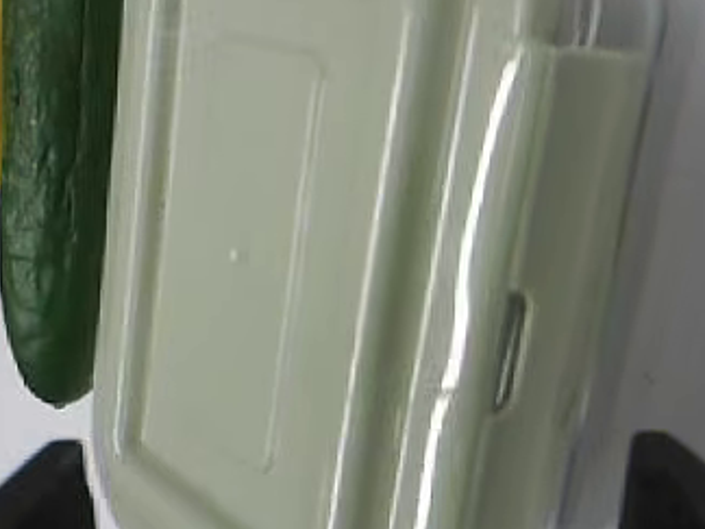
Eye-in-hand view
Taking depth into account, point (38, 118) and point (488, 312) are 0.165 m apart.
Measured from the camera, point (38, 118) is 0.271 m away.
Point (388, 331) has a depth from the camera of 0.151 m.
